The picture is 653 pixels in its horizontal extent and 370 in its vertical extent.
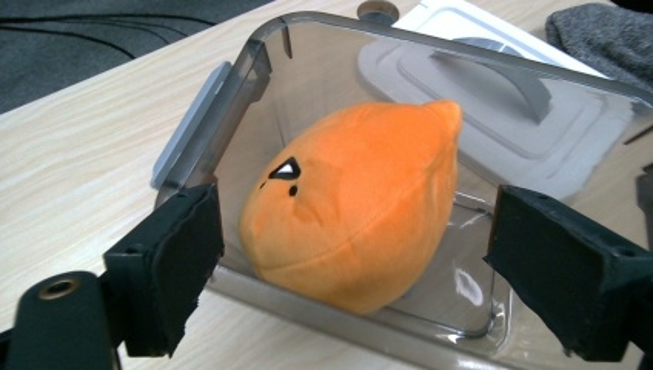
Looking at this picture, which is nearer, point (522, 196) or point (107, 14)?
point (522, 196)

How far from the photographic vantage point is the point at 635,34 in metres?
0.32

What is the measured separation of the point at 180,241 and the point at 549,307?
81mm

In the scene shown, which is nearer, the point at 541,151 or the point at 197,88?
the point at 541,151

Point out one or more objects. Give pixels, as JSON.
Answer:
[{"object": "orange plush toy", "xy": [354, 204]}]

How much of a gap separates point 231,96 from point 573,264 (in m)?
0.16

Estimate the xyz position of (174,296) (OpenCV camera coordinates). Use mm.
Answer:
(-31, 23, 68)

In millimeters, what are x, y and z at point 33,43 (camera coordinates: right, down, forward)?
(-1103, -531, 1249)

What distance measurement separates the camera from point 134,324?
64mm

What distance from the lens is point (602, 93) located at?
18.0 cm

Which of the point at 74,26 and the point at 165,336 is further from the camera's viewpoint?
the point at 74,26

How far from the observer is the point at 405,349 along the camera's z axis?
13.8 centimetres

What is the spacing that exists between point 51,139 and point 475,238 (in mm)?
392

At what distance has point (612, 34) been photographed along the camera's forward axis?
32.6cm

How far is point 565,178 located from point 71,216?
0.43 m

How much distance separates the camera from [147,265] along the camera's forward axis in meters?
0.06

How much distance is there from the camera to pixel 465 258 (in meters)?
0.27

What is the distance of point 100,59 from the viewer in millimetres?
1225
